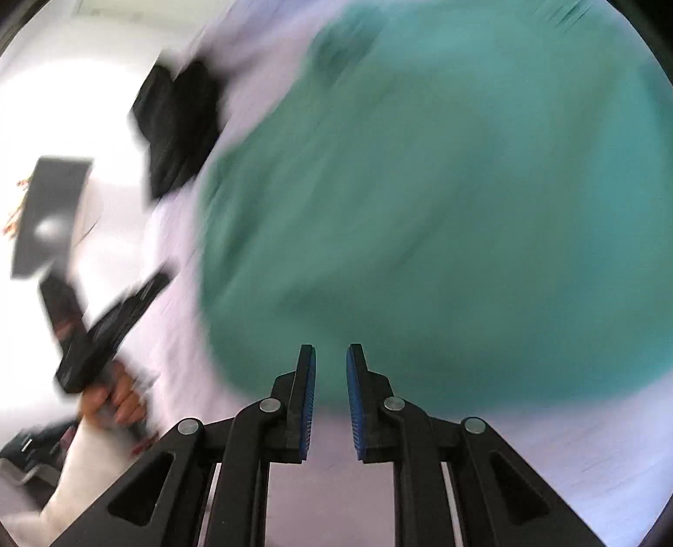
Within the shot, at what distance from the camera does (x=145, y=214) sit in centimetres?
122.2

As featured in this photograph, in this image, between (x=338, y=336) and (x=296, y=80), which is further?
(x=296, y=80)

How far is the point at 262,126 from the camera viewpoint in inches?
10.90

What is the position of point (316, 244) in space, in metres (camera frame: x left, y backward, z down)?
(0.015, -0.211, -0.023)

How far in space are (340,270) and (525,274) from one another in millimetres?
124

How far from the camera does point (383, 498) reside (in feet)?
0.541

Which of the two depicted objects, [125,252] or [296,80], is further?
[125,252]

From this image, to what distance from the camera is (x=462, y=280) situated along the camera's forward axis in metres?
0.142

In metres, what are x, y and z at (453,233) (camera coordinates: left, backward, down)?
(-0.069, -0.146, -0.024)

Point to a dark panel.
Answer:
(47, 216)

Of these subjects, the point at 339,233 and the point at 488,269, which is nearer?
the point at 488,269

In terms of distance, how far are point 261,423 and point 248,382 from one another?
0.227 meters

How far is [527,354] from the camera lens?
0.385ft

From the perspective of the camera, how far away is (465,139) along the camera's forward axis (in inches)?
5.44

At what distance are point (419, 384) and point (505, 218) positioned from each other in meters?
0.114

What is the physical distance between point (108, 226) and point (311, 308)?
1498 millimetres

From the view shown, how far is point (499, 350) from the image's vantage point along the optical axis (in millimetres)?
128

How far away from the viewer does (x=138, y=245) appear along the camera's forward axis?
46.68 inches
